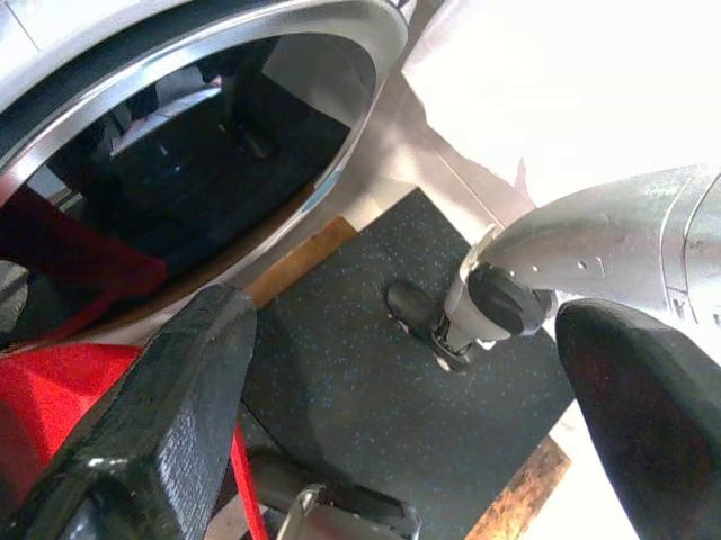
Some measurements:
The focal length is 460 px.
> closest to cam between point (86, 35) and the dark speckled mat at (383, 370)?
point (86, 35)
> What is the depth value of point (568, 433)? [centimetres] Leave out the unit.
87.0
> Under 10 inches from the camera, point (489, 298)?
no
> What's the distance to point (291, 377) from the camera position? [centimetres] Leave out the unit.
70.8
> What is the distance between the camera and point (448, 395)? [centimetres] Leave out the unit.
75.2
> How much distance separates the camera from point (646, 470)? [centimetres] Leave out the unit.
7.2
